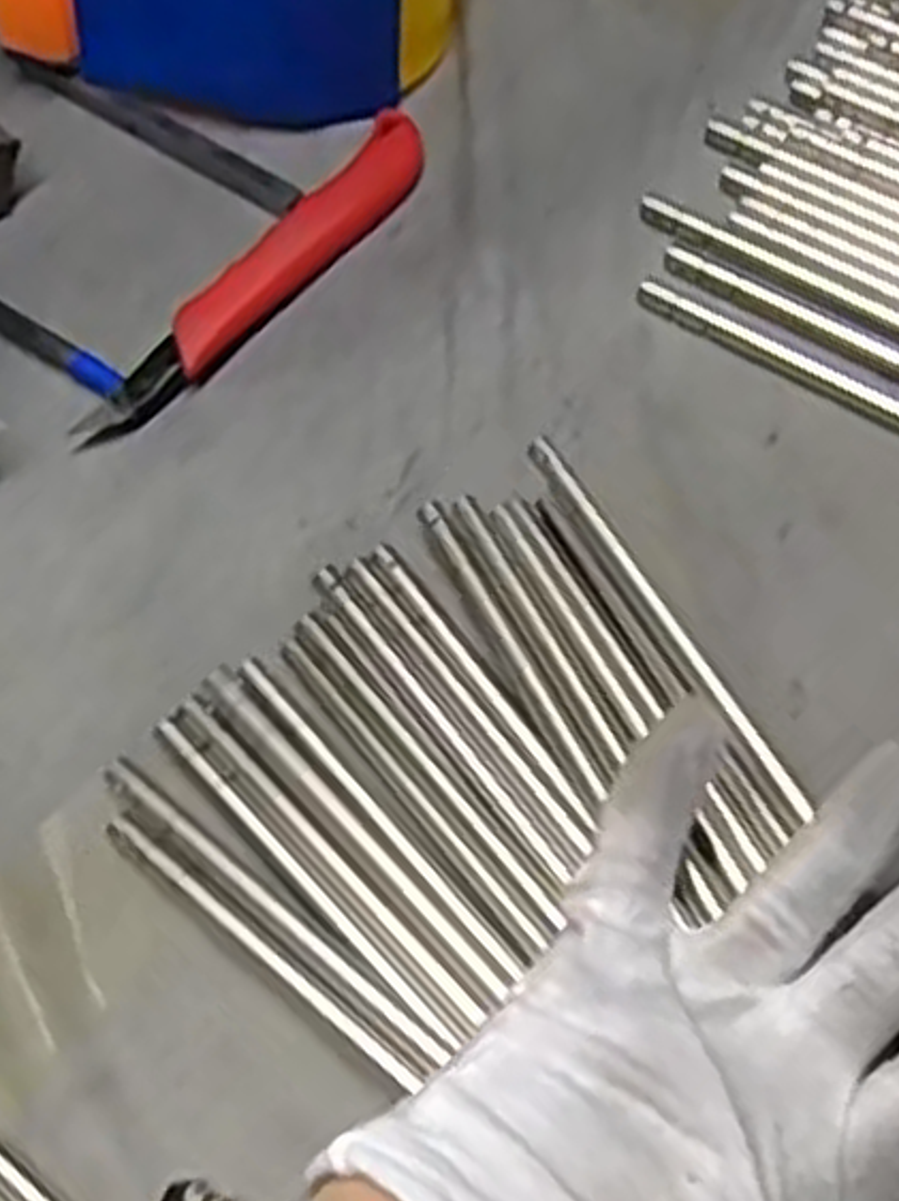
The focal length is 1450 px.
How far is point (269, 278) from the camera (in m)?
0.430
